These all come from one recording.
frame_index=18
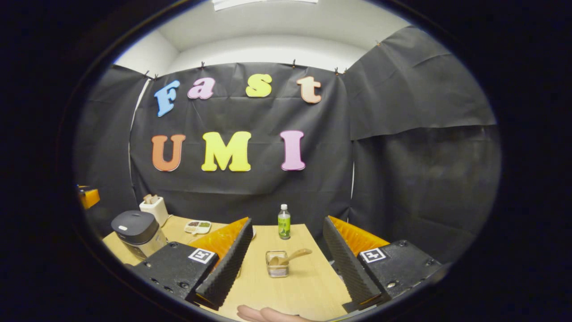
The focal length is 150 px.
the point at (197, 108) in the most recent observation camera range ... 0.840 m
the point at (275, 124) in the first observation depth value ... 0.963 m
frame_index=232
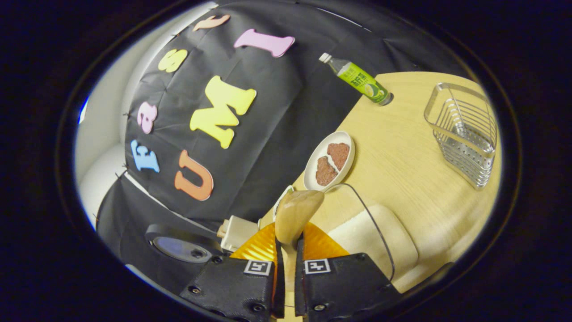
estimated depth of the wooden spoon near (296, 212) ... 0.091 m
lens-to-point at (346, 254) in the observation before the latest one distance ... 0.074 m
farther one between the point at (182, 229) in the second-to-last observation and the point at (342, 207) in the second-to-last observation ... the point at (342, 207) in the second-to-last observation
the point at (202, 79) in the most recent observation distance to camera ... 0.529 m
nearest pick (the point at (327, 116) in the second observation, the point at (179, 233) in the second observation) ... the point at (179, 233) in the second observation
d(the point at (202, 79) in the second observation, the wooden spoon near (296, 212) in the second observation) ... 0.818 m
